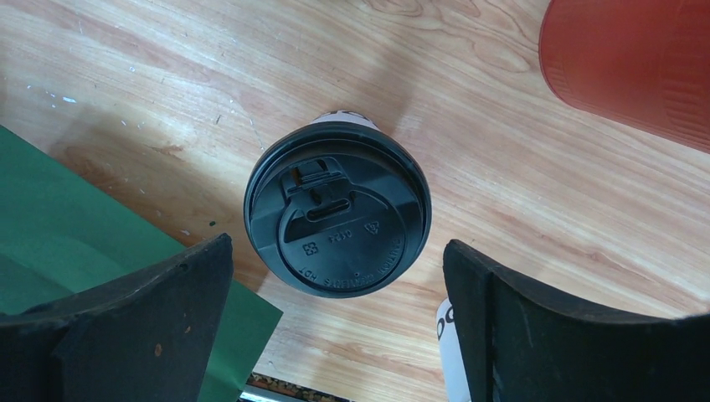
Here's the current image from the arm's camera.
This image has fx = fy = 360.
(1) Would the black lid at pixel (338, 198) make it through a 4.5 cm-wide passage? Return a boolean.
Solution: False
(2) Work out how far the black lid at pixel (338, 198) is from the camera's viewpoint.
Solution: Approximately 15.0 cm.
